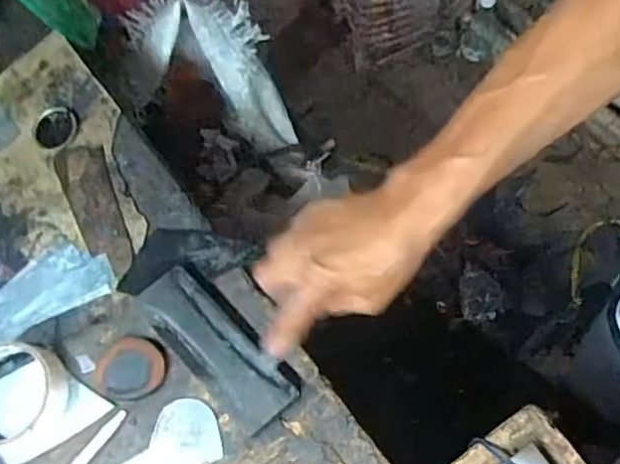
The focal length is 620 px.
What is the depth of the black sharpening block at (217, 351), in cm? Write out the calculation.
Edges: (161, 276), (280, 416)
Physical size ≈ 14.7 cm
Apparent size = √((280 − 161)² + (416 − 276)²) = 184 px
Distance = focal length × physical size ÷ apparent size = 620 × 14.7 ÷ 184 = 49.5 cm
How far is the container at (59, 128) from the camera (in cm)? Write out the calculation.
Edges: (34, 128), (79, 128)
Physical size ≈ 4.3 cm
Apparent size = 79 − 34 = 45 px
Distance = focal length × physical size ÷ apparent size = 620 × 4.3 ÷ 45 = 59.2 cm
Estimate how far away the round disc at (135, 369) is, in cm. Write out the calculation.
Edges: (94, 369), (168, 369)
Physical size ≈ 5.9 cm
Apparent size = 168 − 94 = 74 px
Distance = focal length × physical size ÷ apparent size = 620 × 5.9 ÷ 74 = 49.4 cm
